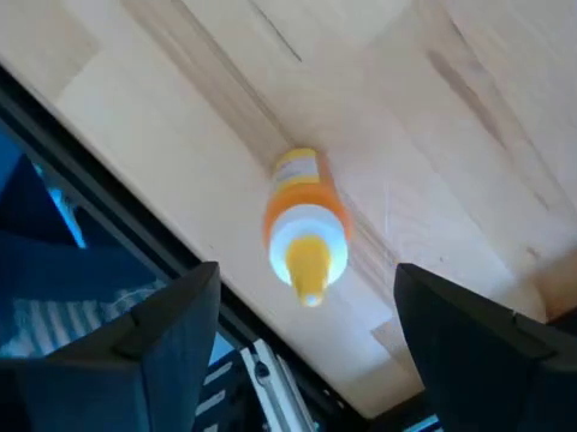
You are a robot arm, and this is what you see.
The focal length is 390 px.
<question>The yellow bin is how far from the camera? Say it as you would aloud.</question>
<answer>No yellow bin visible.</answer>
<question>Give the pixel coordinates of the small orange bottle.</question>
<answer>302,231</answer>
